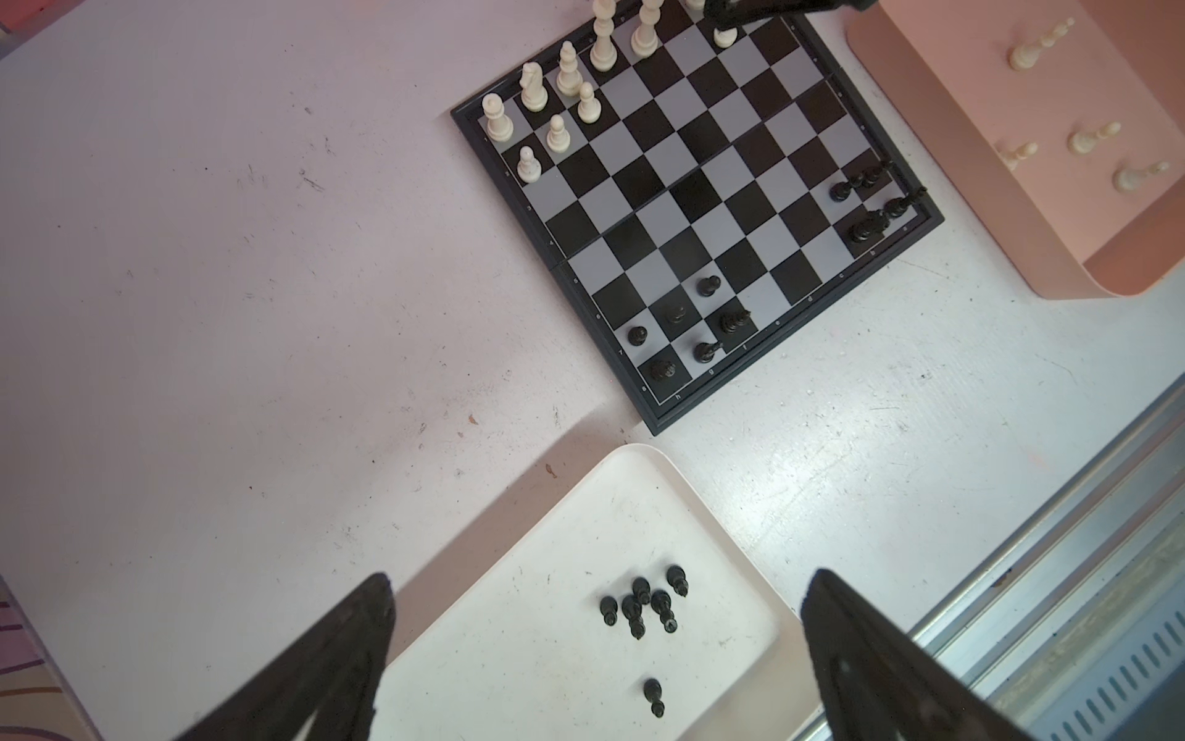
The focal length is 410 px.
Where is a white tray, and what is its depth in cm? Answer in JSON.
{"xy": [520, 667], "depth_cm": 27.7}
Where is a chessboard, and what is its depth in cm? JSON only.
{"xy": [685, 191], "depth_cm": 28.6}
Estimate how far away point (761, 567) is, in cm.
29.0
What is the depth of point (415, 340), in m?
0.29
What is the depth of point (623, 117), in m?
0.29
